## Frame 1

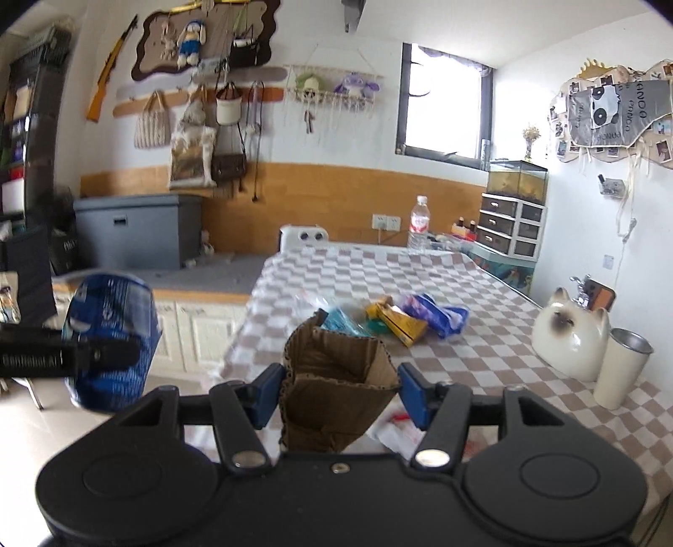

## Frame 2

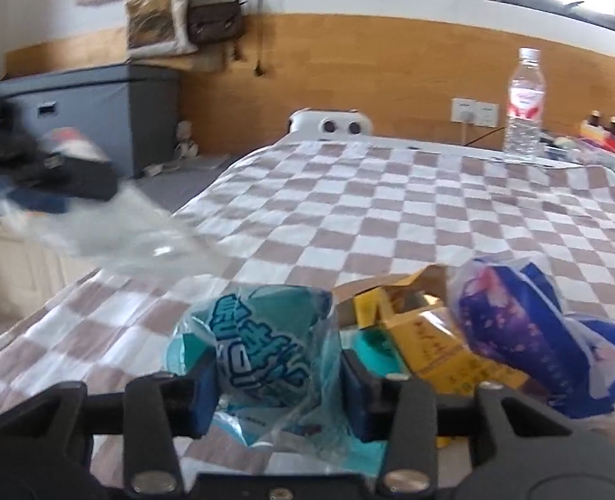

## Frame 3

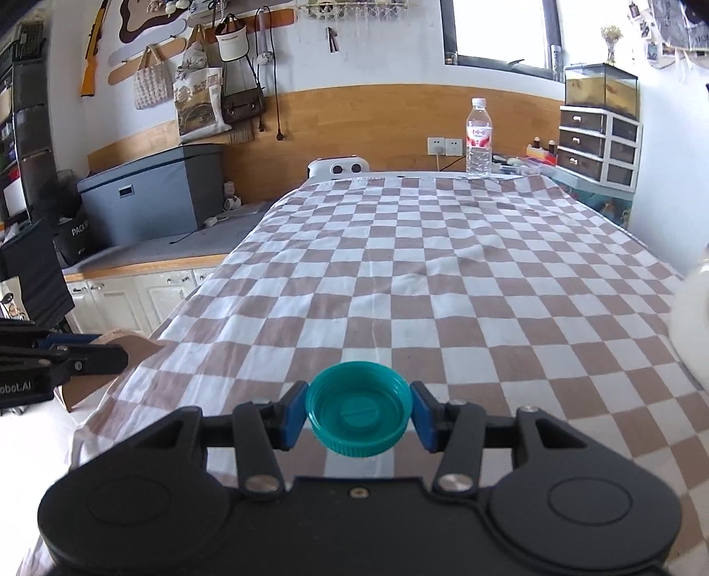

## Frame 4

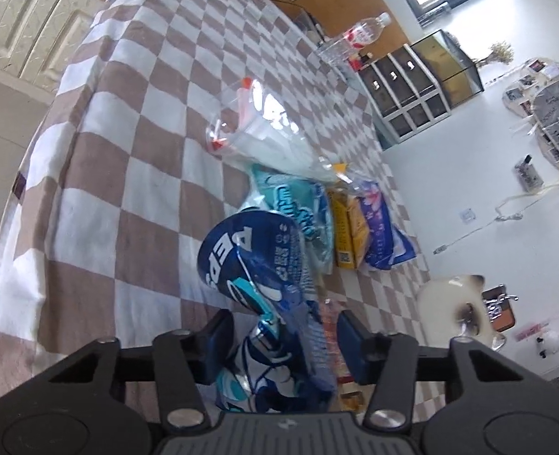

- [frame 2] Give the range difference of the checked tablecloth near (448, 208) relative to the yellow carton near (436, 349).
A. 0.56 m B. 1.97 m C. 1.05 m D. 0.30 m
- D
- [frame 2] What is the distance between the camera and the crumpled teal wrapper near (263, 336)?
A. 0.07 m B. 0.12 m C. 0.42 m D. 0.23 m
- B
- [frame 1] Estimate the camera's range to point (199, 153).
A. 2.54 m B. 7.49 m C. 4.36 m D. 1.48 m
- D
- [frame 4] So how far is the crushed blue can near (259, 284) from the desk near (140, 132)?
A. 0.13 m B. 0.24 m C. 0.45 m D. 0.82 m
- A
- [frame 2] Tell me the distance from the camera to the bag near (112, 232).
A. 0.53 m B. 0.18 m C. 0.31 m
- B
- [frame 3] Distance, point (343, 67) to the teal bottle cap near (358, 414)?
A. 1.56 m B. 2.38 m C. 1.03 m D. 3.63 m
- A
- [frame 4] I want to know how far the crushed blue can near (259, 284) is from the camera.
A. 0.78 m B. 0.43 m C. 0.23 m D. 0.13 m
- D
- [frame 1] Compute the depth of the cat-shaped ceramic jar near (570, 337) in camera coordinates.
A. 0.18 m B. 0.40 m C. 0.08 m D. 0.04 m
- B
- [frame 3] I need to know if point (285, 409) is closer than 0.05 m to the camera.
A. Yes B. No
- B
